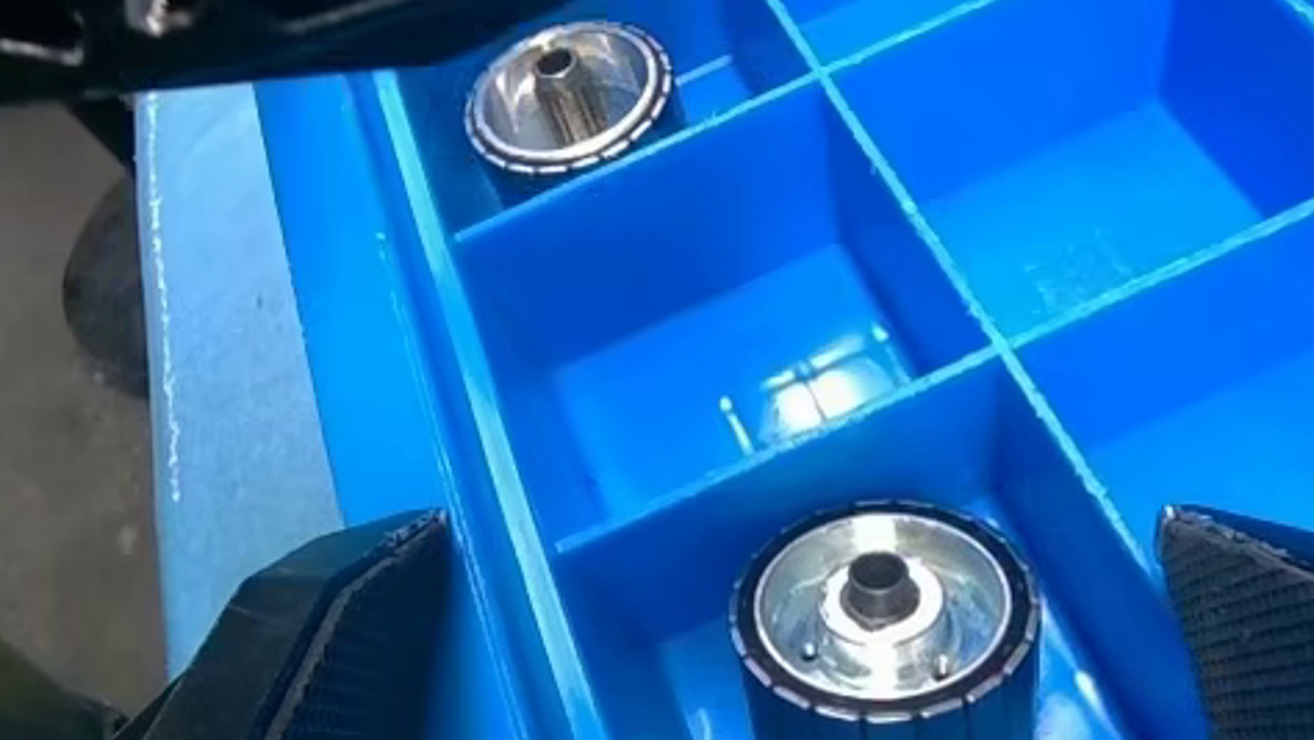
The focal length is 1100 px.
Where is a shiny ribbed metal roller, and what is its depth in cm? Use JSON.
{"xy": [891, 613], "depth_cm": 10.9}
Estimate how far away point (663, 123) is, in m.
0.161
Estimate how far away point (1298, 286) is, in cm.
12.8
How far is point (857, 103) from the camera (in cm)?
14.7
